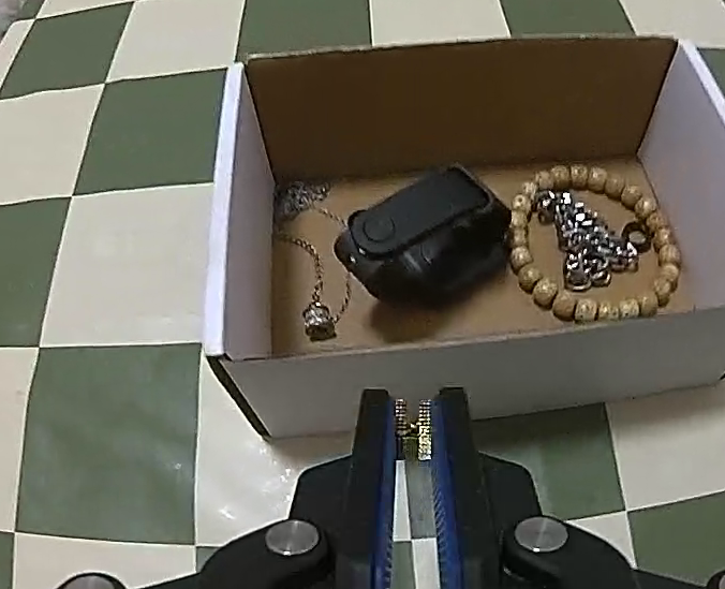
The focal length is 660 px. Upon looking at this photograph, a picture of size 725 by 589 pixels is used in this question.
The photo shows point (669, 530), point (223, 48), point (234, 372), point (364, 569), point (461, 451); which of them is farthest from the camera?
point (223, 48)

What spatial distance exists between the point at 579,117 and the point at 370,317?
0.382 feet

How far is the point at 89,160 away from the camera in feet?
0.959

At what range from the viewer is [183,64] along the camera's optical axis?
32.1 centimetres

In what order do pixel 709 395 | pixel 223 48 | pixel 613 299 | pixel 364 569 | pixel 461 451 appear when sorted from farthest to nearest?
pixel 223 48 → pixel 613 299 → pixel 709 395 → pixel 461 451 → pixel 364 569

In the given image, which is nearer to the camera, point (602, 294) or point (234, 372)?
point (234, 372)

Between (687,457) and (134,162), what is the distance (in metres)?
0.264

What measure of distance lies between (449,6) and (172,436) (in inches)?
10.20

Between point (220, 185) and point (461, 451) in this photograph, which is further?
point (220, 185)

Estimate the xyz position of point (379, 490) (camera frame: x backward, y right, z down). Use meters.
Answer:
(-0.089, 0.002, 0.027)

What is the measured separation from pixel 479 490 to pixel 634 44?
0.648 ft

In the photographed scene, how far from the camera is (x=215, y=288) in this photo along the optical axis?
17.4cm

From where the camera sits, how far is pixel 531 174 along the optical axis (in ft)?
0.883

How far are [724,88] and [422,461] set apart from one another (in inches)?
9.64

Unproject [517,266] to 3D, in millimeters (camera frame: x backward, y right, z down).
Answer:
(-243, 58, -10)

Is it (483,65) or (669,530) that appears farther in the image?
(483,65)

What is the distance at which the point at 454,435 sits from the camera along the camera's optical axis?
0.101 m

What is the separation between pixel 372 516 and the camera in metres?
0.083

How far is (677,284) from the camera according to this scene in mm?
237

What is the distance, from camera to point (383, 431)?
105 mm

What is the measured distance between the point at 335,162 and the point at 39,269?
0.452 feet

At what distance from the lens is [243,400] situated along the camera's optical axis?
192 millimetres

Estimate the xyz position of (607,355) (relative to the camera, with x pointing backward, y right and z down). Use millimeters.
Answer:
(-181, 70, 19)
